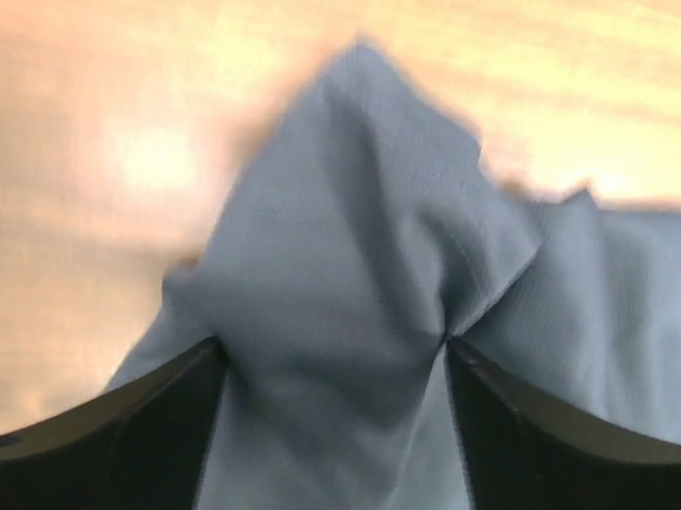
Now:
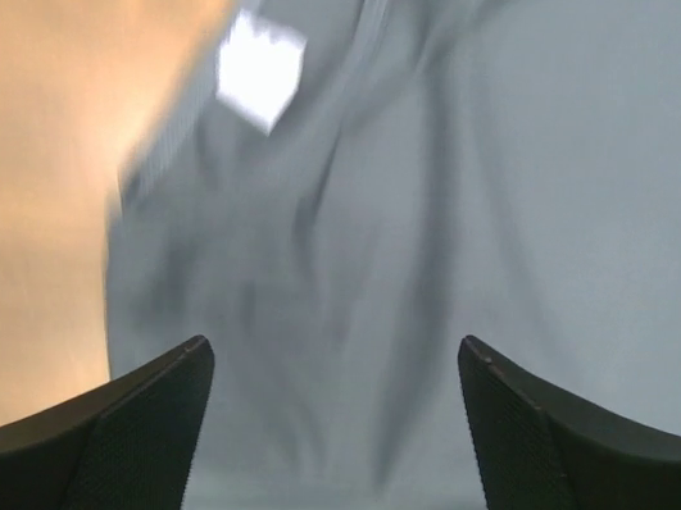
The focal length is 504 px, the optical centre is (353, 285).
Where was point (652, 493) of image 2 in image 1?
on the gripper
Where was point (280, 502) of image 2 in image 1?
out of view
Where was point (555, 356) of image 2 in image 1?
out of view
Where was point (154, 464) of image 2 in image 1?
on the gripper
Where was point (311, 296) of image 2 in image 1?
out of view
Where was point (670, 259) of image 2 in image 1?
out of view
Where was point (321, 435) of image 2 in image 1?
out of view
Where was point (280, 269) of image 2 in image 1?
out of view
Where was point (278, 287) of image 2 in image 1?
out of view
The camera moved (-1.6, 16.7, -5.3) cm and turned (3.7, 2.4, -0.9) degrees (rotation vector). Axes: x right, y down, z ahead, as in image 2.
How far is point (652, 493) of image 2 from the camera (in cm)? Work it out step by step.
In image 1: it moves with the camera, so can't triangulate
Depth ≈ 5.3 cm
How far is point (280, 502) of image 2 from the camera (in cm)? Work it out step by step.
In image 1: out of view, so can't triangulate
Depth ≈ 24.1 cm
